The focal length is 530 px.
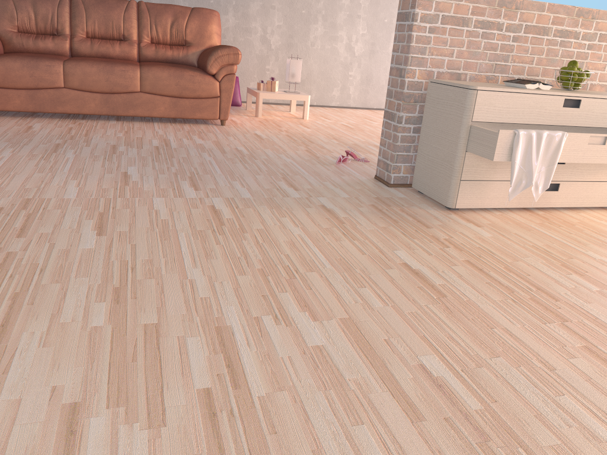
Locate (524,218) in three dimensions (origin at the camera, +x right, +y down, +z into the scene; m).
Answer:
(1.10, -0.04, 2.63)

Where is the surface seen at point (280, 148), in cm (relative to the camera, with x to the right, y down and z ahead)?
(-16, -57, 380)

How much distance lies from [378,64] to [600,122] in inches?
164

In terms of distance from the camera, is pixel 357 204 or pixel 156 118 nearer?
pixel 357 204

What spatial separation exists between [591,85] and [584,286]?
1826 millimetres

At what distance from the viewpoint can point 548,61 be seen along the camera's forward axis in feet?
9.91

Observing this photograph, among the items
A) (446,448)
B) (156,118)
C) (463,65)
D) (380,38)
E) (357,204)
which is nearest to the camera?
(446,448)

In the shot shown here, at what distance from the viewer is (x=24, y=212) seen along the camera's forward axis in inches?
82.5

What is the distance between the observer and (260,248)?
1.95m

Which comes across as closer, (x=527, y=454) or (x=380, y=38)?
(x=527, y=454)

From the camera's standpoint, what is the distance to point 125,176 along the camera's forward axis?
2728mm

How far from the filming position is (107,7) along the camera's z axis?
15.1 ft

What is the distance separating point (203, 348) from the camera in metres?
1.30

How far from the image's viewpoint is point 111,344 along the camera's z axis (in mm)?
1284

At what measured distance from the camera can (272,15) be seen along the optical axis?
5.98 metres

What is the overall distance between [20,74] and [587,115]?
150 inches

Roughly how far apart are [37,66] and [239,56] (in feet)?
5.03

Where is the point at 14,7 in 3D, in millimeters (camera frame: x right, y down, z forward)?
(-2411, -1837, 4386)

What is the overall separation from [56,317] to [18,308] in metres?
0.11

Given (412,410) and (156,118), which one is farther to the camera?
(156,118)

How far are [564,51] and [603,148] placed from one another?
830 millimetres

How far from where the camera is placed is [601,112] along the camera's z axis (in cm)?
269

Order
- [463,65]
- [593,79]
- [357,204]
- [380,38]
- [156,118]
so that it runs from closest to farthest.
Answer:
[357,204] < [463,65] < [593,79] < [156,118] < [380,38]
